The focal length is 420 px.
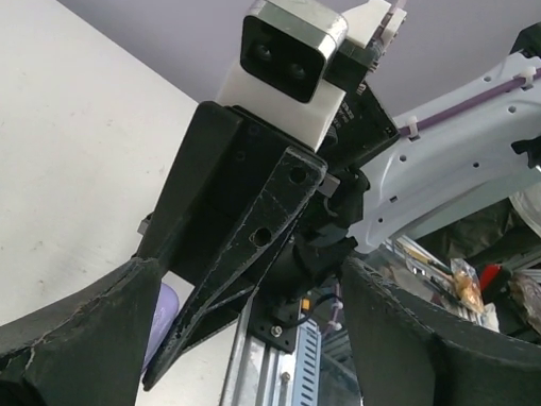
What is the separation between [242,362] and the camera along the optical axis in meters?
0.470

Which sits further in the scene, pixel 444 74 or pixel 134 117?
pixel 444 74

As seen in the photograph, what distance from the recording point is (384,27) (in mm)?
193

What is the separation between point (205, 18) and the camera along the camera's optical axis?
67.5 cm

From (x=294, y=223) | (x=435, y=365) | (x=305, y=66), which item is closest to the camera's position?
(x=435, y=365)

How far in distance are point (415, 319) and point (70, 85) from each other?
582 millimetres

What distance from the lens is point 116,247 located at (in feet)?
1.481

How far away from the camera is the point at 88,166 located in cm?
49.2

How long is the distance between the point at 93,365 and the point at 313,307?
517 millimetres

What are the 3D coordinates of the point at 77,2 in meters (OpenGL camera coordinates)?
(-0.320, 0.331, -0.675)

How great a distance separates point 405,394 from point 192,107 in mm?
666

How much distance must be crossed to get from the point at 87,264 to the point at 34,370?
385 millimetres

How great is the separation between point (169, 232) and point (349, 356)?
0.474 m

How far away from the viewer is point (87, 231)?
441 mm

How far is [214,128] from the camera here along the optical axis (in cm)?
19.7

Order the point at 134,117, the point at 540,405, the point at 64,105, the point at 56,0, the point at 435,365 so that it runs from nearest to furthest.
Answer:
the point at 540,405 → the point at 435,365 → the point at 64,105 → the point at 134,117 → the point at 56,0

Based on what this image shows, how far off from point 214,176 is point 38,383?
14.9 centimetres

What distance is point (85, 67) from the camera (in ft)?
1.943

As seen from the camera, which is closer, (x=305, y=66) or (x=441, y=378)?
(x=441, y=378)

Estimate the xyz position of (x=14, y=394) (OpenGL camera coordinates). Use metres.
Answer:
(-0.039, -0.029, -0.059)

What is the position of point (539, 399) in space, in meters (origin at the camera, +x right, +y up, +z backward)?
(0.032, -0.023, -0.050)

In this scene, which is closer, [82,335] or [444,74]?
[82,335]

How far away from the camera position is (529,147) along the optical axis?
0.397 metres
